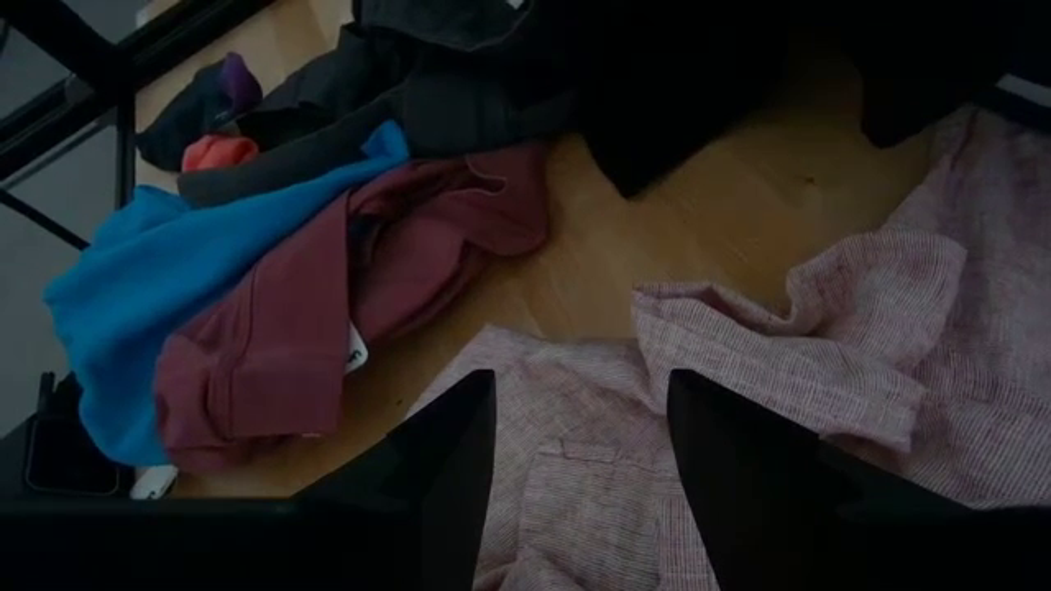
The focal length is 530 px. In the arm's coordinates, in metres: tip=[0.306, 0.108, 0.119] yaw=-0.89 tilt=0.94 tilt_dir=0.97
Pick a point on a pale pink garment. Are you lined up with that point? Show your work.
Pale pink garment: at (904, 360)
Where the gripper would land if lowered straight down: (647, 468)
Gap right in the picture ≈ 0.084 m
Gap up in the picture ≈ 0.029 m
Picture right, in the arm's axes = (cos(yaw), sin(yaw)) = (cos(-0.89), sin(-0.89)) = (0.629, -0.777)
Picture up, in the arm's axes = (-sin(yaw), cos(yaw)) = (0.777, 0.629)
Move = gap right × picture right + gap up × picture up = 0.084 × (0.629, -0.777) + 0.029 × (0.777, 0.629) = (0.075, -0.047) m
New position = tip + move = (0.306, 0.108) + (0.075, -0.047) = (0.381, 0.061) m
Distance to move = √(0.075² + (-0.047)²) = 0.089 m
Lined up (within 0.02 m)? 0.089 ≥ 0.02, so no
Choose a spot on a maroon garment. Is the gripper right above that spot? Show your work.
Maroon garment: at (253, 360)
Where the gripper would land if lowered straight down: (647, 468)
Gap right in the picture ≈ -0.157 m
Gap up in the picture ≈ 0.050 m
Picture right, in the arm's axes = (cos(yaw), sin(yaw)) = (cos(-0.89), sin(-0.89)) = (0.629, -0.777)
Picture up, in the arm's axes = (-sin(yaw), cos(yaw)) = (0.777, 0.629)
Move = gap right × picture right + gap up × picture up = -0.157 × (0.629, -0.777) + 0.050 × (0.777, 0.629) = (-0.060, 0.153) m
New position = tip + move = (0.306, 0.108) + (-0.060, 0.153) = (0.246, 0.261) m
Distance to move = √((-0.060)² + 0.153²) = 0.164 m
Lined up (within 0.02 m)? 0.164 ≥ 0.02, so no
